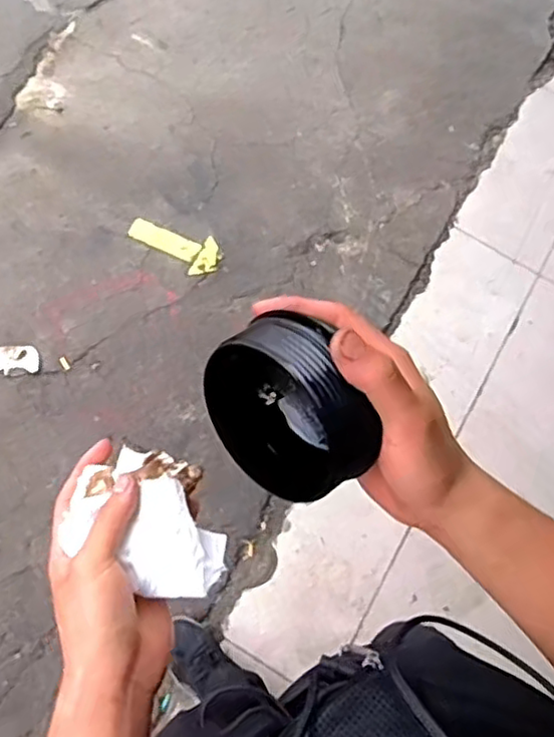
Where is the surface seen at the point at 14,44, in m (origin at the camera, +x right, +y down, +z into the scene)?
(-0.833, -1.029, 2.119)

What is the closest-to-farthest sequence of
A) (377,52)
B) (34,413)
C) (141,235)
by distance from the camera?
(34,413) → (141,235) → (377,52)

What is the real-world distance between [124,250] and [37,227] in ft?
0.88

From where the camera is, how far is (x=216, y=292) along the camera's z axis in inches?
70.82

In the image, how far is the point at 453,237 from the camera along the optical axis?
184.3cm

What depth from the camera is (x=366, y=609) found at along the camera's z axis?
1.49 m

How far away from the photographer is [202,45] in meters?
2.10

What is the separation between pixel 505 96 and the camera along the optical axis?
205.4cm

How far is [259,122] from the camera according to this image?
200.5 cm

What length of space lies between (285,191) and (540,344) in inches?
31.77

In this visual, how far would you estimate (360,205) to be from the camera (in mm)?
1901

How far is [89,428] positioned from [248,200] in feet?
2.53

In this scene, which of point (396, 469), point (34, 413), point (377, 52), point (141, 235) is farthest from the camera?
point (377, 52)

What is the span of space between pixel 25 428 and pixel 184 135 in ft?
3.17

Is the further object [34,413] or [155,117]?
[155,117]

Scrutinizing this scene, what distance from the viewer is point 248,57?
6.863 ft

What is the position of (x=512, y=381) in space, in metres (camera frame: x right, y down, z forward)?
(0.593, 0.032, 1.716)

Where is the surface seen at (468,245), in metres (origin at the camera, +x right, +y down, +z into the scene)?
(0.518, -0.336, 1.837)

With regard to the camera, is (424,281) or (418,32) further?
(418,32)

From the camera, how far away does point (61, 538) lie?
45.7 centimetres

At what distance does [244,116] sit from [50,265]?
0.72 metres

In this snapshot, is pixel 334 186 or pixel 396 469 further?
pixel 334 186

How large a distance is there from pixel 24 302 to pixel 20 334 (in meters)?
0.10
